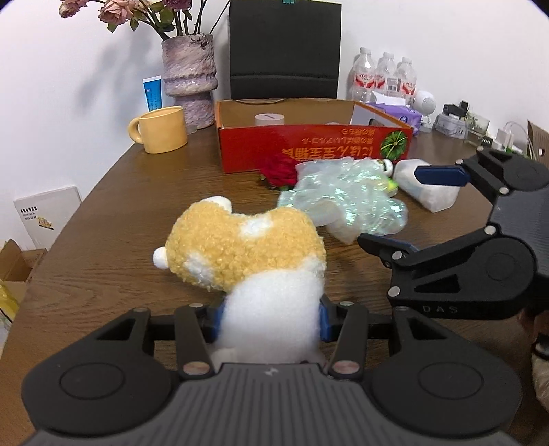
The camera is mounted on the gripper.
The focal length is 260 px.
depth from camera for the spot at (136,206)
(in millimeters) Tell me briefly.

Maybe 304mm.

Say the depth of the spot at (434,116). (in millimeters) Tell me briefly.

Depth: 710mm.

I need to know if the spot at (342,207) is closer than 300mm to the camera. Yes or no?

Yes.

Which is further into the scene, the spot at (167,44) or the spot at (121,303)? Tell me briefly.

I'd go with the spot at (167,44).

Can you see whether the spot at (474,240) or the spot at (362,256) is farther from the camera? Tell me briefly.

The spot at (362,256) is the farther one.

How far is the spot at (362,256) to the spot at (474,240) in millimeters? Tell me briefly.

approx 128mm

